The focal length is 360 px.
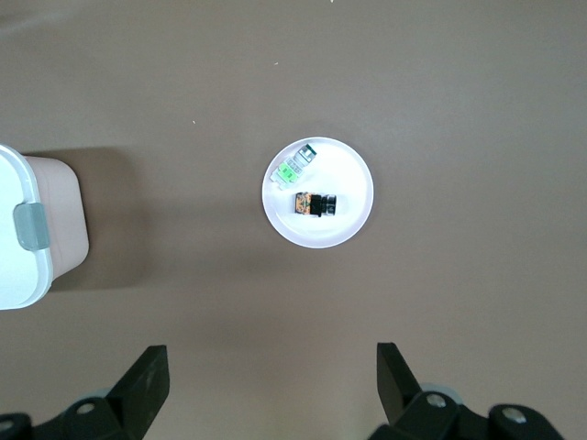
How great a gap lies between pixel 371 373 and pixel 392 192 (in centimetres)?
33.7

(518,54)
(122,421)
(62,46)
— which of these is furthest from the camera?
(62,46)

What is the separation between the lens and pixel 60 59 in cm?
59.6

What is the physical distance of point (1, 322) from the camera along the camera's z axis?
0.687m

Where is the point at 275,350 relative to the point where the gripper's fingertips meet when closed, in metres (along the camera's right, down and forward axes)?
(-0.027, 0.181, 0.496)

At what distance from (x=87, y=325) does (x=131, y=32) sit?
0.538m

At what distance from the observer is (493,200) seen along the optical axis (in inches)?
23.23

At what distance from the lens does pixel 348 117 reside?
0.584 m

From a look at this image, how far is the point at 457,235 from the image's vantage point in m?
0.603

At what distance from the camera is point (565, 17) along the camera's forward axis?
1.768 ft

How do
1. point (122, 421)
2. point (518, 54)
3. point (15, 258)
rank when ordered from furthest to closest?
point (518, 54)
point (15, 258)
point (122, 421)

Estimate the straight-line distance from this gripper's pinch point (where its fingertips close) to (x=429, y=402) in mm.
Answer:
79

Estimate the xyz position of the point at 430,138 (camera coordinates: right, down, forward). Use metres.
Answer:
(0.221, -0.136, 0.581)

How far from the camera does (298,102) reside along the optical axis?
0.584 meters

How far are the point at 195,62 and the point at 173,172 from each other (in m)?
0.187

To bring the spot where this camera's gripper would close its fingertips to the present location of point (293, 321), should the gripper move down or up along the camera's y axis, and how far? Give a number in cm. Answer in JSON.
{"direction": "down", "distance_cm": 12.3}

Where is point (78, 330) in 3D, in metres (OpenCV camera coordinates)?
(-0.420, 0.211, 0.680)

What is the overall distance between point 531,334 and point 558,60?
457 mm

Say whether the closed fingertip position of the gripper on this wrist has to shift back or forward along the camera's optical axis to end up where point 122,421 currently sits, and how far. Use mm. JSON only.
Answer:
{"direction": "back", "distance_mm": 52}

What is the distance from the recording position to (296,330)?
0.650 m

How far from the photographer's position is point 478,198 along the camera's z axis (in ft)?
1.939

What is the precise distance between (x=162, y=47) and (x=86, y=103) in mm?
165

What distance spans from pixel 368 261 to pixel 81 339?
0.569m

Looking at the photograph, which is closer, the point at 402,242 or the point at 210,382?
the point at 402,242

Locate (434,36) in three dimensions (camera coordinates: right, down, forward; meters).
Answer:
(0.218, -0.292, 0.555)

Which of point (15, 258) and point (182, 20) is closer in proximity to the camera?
point (15, 258)

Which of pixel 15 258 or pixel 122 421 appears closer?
pixel 122 421
